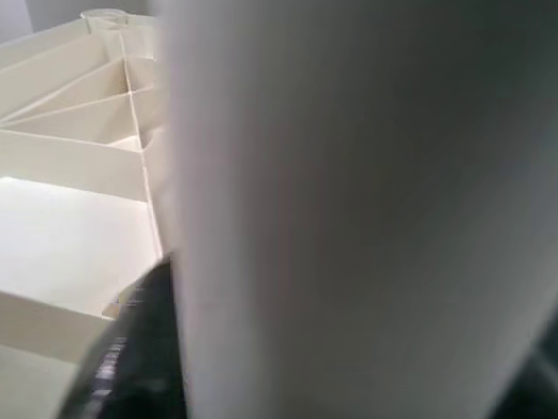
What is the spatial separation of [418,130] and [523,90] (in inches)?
0.41

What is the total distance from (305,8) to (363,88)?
0.033ft

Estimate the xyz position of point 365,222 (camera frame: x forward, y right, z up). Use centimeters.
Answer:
(5.4, 1.1, -0.2)

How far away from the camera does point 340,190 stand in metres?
0.054

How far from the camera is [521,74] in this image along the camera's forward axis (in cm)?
4.3

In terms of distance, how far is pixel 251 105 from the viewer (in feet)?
0.165

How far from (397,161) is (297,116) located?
0.013 m

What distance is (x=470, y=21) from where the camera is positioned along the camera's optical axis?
0.139 ft

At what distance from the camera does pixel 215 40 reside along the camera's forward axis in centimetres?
5.2

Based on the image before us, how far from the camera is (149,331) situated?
59mm

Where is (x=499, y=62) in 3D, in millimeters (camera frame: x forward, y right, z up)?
(43, 21, 14)

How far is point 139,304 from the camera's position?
6.2 centimetres

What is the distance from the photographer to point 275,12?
45 millimetres

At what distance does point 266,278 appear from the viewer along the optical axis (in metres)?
0.060

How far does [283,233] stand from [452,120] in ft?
0.079

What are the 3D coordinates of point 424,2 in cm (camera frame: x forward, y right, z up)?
(4.2, 1.4, 1.9)

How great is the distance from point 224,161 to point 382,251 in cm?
2.3
